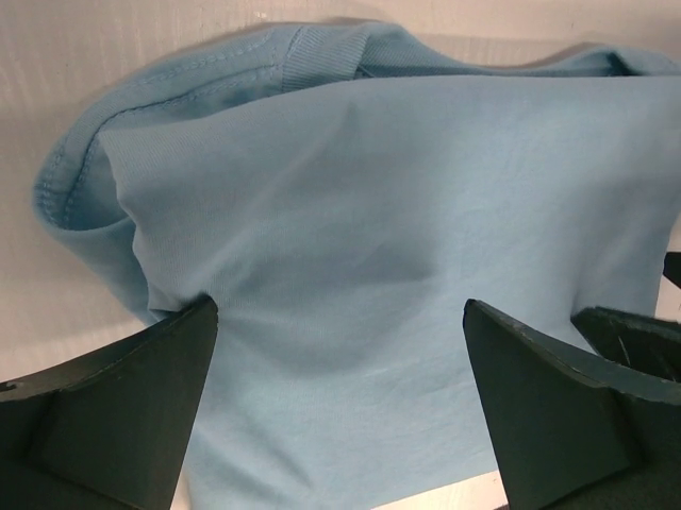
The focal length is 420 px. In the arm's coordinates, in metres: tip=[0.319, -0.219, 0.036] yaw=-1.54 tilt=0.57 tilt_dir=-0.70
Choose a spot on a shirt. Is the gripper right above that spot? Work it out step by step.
Shirt: at (394, 243)
Where the gripper would land: (336, 306)
Error right in the image ≈ 0.023 m
Error up in the image ≈ 0.020 m
Image right, in the arm's axes = (cos(yaw), sin(yaw)) = (cos(-1.54), sin(-1.54)) = (0.031, -1.000)
Image up, in the arm's axes = (-sin(yaw), cos(yaw)) = (1.000, 0.031)
Move = error right * image right + error up * image up = 0.023 * (0.031, -1.000) + 0.020 * (1.000, 0.031) = (0.021, -0.022) m
Target = tip + move = (0.319, -0.219) + (0.021, -0.022) = (0.340, -0.241) m
Length of the move = sqrt(0.021^2 + (-0.022)^2) = 0.030 m
Lined up (within 0.02 m)? 0.030 >= 0.02, so no
